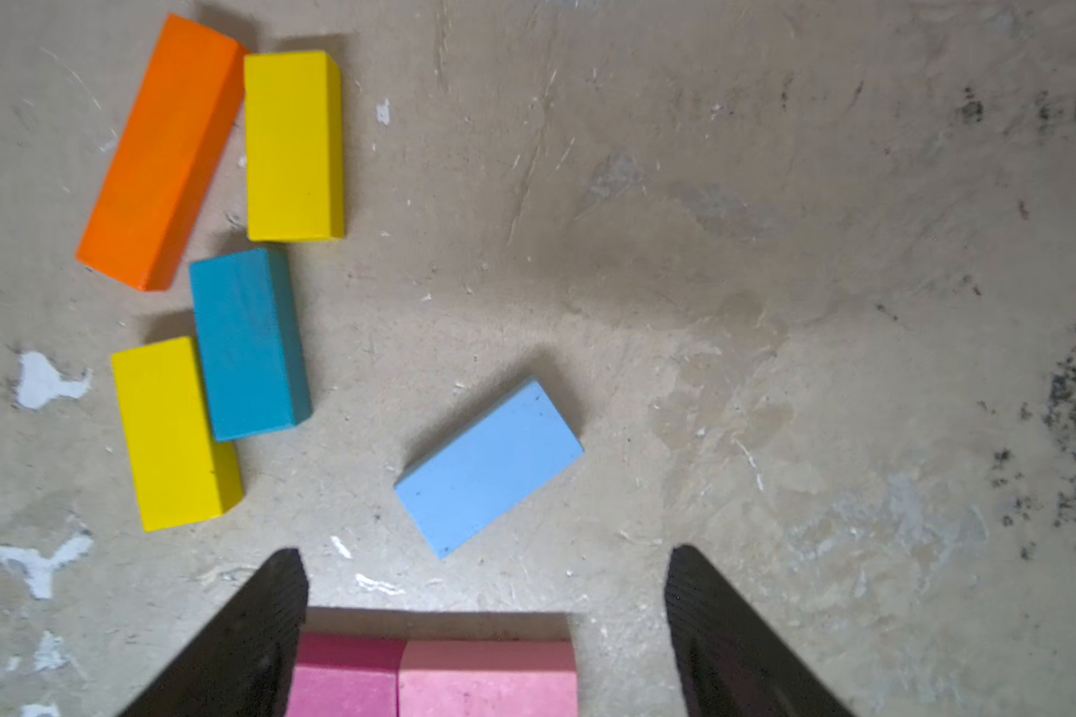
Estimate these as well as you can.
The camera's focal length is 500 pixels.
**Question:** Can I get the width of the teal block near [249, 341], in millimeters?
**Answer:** 34 millimeters

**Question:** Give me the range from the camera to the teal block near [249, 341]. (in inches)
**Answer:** 6.8 inches

